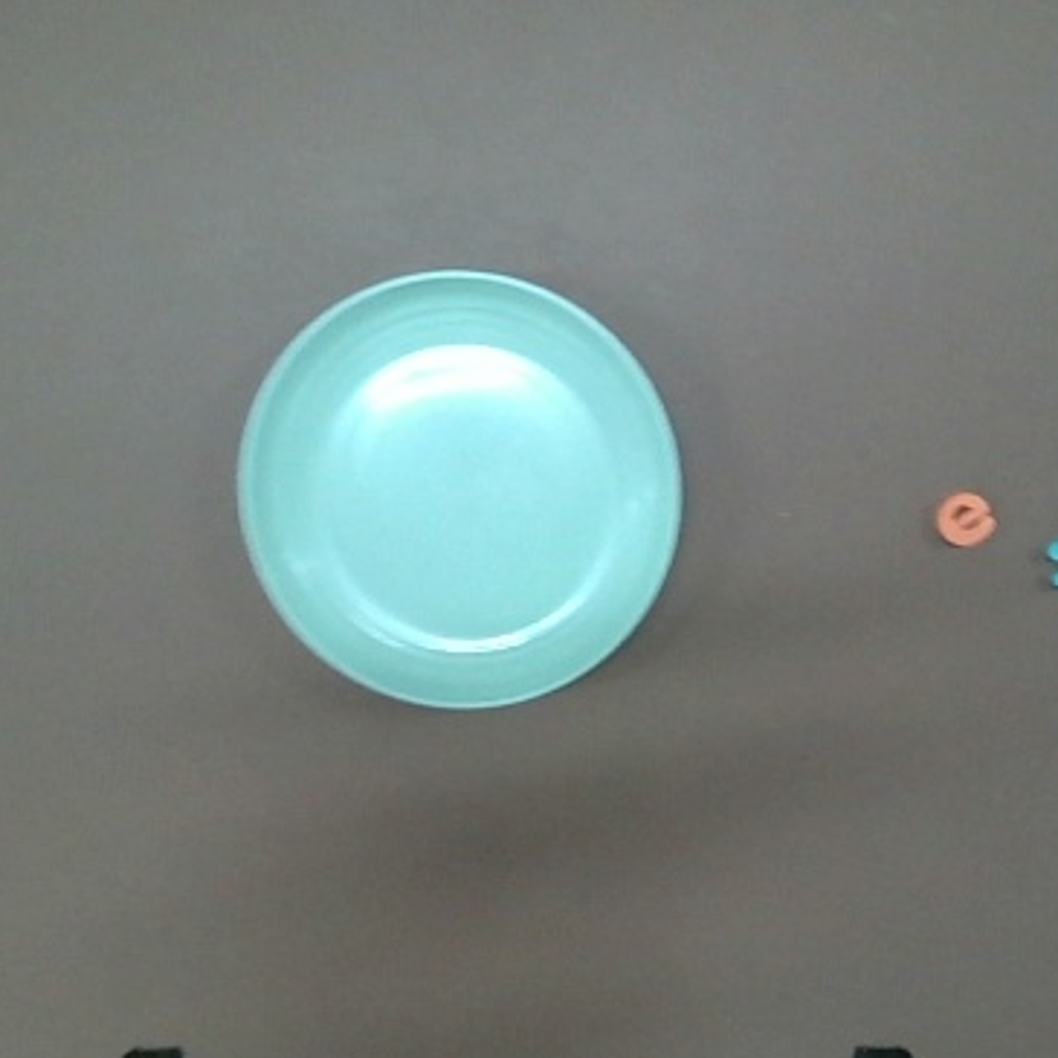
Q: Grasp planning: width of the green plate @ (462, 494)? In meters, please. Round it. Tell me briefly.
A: The green plate @ (462, 494) is roughly 0.20 meters across.
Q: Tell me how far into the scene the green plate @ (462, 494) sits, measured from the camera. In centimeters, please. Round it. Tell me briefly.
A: Seen from the camera, the green plate @ (462, 494) lies at a depth of 53 centimeters.
